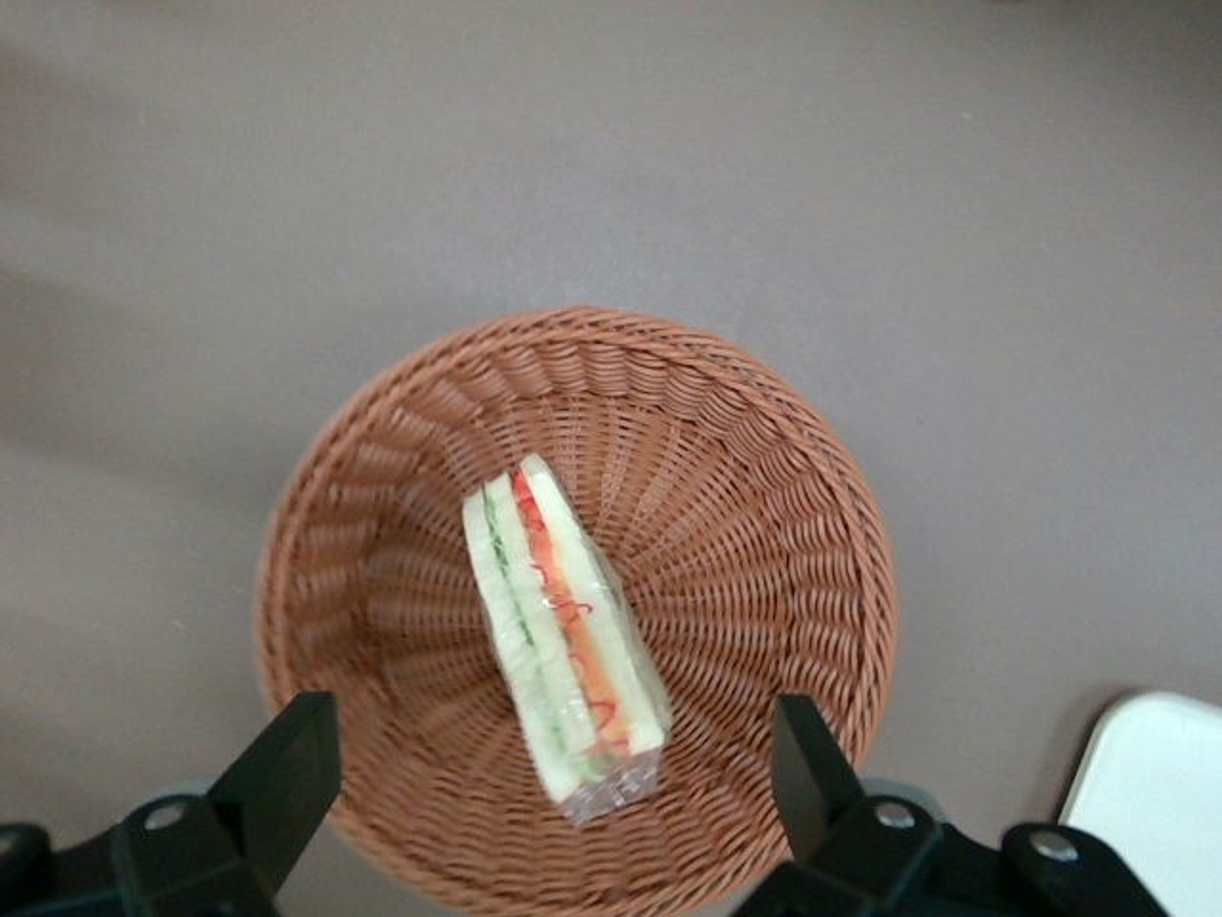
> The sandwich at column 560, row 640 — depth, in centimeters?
approx. 29.1 centimeters
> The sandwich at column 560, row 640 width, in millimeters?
approx. 55 millimeters
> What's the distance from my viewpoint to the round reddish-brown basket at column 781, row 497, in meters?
approx. 0.369 meters
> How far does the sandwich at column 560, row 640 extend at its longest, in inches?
approx. 6.0 inches
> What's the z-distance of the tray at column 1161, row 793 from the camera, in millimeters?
approx. 416 millimeters
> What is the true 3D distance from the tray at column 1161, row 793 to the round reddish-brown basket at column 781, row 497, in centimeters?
approx. 28.5 centimeters
